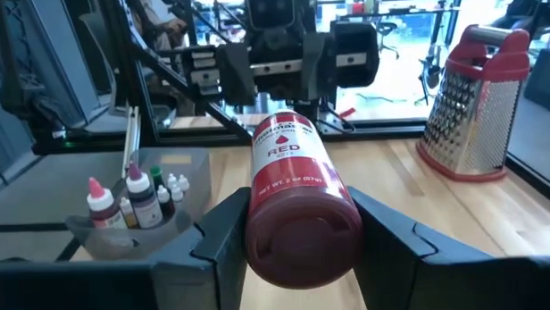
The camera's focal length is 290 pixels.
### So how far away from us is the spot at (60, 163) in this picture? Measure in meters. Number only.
2.439

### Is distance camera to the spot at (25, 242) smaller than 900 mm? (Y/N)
N

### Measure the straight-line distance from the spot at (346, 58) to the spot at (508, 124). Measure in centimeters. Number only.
36.7

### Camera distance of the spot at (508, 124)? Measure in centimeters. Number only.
46.9

